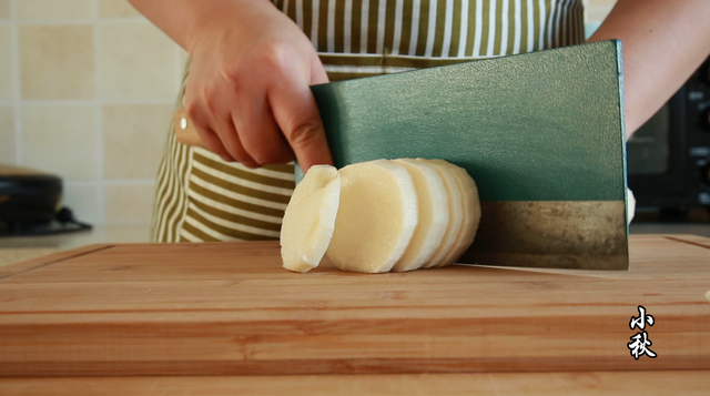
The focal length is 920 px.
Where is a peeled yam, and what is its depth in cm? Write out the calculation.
Pixel: (373, 216)
Endpoints: (359, 271), (388, 161)
Apparent span = sqrt((388 - 359)^2 + (271 - 161)^2) = 114 px
Actual span ≈ 6.6 cm
Distance from the camera = focal length * actual span / apparent span = 920 * 6.6 / 114 = 53.3 cm
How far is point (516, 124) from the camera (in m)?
0.549
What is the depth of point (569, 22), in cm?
76.0
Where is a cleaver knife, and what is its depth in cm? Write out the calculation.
Pixel: (506, 146)
Endpoints: (313, 87), (626, 190)
Apparent span = sqrt((626 - 313)^2 + (190 - 87)^2) = 330 px
Actual span ≈ 19.6 cm
Distance from the camera = focal length * actual span / apparent span = 920 * 19.6 / 330 = 54.6 cm
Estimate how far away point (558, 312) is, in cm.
44.0
